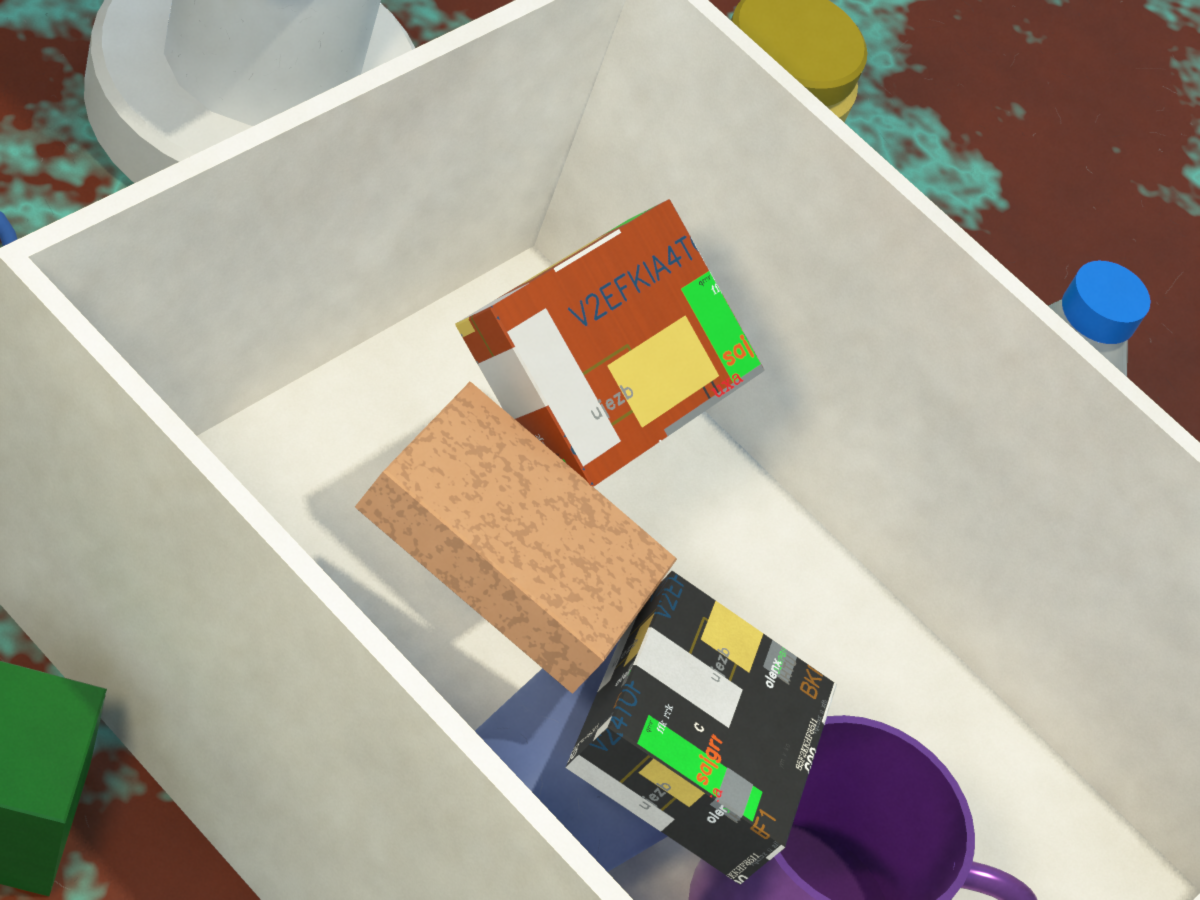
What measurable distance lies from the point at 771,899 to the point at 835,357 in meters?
0.232

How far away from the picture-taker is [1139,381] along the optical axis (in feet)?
3.745

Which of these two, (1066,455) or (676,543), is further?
(676,543)

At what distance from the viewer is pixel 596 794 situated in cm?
85.0

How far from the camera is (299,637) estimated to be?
768 millimetres

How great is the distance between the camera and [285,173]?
87.9 centimetres

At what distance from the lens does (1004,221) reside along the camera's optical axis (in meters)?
1.182

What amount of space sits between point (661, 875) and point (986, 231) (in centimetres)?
39.5

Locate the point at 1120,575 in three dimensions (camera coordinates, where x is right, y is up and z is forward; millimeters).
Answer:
(191, -46, 931)

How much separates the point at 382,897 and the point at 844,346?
0.300m

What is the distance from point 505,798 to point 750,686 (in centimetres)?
13.9

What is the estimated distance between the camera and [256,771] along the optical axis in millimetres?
830

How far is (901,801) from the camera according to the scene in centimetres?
90.6

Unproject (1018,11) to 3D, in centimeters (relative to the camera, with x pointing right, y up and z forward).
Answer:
(21.1, 22.1, 127.9)

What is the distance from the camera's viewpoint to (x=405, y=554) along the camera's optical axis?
0.973 metres

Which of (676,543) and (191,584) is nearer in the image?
(191,584)

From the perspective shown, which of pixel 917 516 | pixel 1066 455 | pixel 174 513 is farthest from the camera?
pixel 917 516
